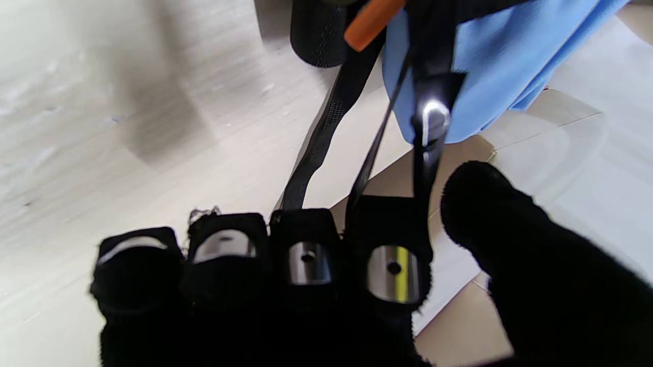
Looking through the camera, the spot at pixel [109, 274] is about 6.2 cm away.
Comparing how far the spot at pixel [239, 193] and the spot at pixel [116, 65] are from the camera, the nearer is the spot at pixel [116, 65].
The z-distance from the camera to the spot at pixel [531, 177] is 39.4 cm.
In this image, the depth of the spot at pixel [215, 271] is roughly 6.3 cm.
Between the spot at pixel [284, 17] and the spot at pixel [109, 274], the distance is 10.5 cm.
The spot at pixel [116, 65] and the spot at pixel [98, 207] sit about 6.9 cm from each other.
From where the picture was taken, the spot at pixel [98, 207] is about 12.3 cm away.
